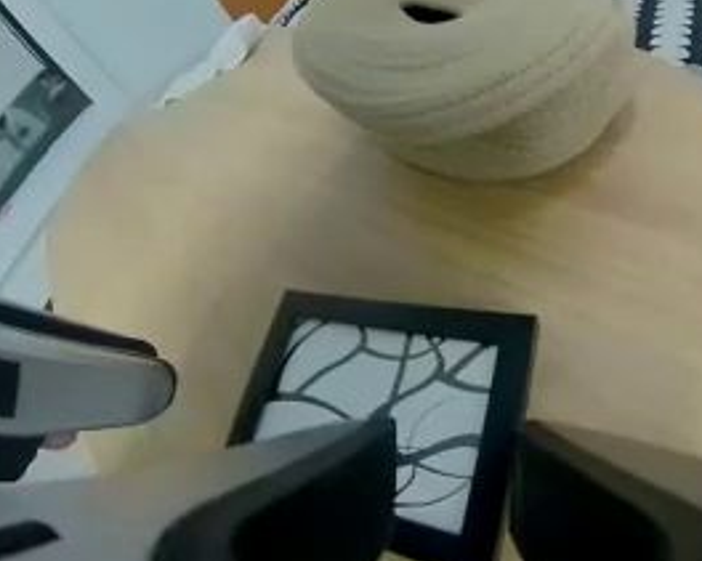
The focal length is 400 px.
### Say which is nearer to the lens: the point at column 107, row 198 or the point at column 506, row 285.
the point at column 506, row 285

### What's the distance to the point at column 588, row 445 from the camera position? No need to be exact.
8 centimetres

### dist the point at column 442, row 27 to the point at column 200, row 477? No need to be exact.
20 centimetres

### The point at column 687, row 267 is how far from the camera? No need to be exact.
14 centimetres

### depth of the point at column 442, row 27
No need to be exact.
17 centimetres

